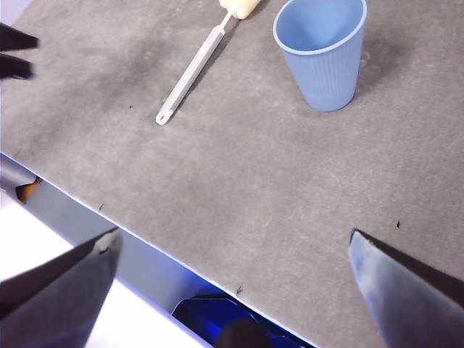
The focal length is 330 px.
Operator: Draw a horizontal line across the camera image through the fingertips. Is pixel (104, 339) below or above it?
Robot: Pixel (104, 339) appears below the fingertips in the camera image.
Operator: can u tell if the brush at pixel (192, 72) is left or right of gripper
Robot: I'd say left.
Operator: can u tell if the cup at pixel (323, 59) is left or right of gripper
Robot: I'd say right.
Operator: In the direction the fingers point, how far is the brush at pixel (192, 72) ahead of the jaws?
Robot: Something like 37.0 centimeters.
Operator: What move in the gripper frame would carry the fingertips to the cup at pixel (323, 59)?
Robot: You'd move 7.5 centimeters to the right, 6.2 centimeters up and 18.7 centimeters forward.
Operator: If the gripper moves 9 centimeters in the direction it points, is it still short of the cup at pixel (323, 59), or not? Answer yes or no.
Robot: Yes
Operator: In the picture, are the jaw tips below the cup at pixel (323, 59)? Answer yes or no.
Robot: Yes.
